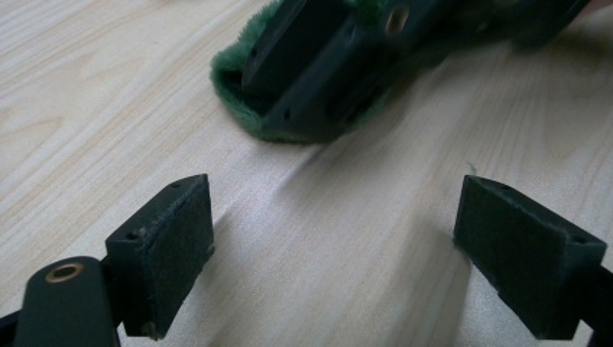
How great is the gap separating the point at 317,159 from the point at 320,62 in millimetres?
47

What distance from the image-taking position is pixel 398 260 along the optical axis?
100mm

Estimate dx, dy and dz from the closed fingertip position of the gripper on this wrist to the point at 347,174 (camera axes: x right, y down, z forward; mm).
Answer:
(5, -7, 1)

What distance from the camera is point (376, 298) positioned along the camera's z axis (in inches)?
3.73

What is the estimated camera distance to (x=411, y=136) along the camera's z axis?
0.122 m

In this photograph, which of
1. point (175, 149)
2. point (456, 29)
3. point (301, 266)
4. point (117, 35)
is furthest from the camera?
point (117, 35)

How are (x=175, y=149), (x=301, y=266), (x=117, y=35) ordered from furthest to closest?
(x=117, y=35) → (x=175, y=149) → (x=301, y=266)

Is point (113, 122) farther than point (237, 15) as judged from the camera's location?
No

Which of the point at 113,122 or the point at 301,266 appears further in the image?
the point at 113,122

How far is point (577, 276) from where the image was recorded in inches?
2.19

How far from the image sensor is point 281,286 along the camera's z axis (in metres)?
0.096

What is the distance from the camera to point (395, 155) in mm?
118

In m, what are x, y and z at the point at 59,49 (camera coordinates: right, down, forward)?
(-0.115, -0.058, 0.145)

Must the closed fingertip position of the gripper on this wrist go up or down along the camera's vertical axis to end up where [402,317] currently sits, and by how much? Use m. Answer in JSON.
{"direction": "down", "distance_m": 0.035}

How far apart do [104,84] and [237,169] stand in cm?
7.5

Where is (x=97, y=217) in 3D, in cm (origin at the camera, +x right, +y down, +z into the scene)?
(-7.1, 1.5, 10.6)

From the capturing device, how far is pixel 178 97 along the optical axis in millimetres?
131

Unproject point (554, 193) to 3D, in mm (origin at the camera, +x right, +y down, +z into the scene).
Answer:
(88, 7, 111)

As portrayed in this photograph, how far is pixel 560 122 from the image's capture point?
0.126 meters

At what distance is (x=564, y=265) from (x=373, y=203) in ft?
0.193

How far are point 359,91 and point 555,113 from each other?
9.9 cm

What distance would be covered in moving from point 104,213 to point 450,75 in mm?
147

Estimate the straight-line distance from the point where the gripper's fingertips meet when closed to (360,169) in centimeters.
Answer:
1.4

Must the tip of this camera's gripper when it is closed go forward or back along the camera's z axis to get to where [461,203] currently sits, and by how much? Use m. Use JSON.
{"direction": "back", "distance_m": 0.026}

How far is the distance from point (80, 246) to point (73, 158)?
0.036 meters

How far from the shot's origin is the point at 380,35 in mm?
69
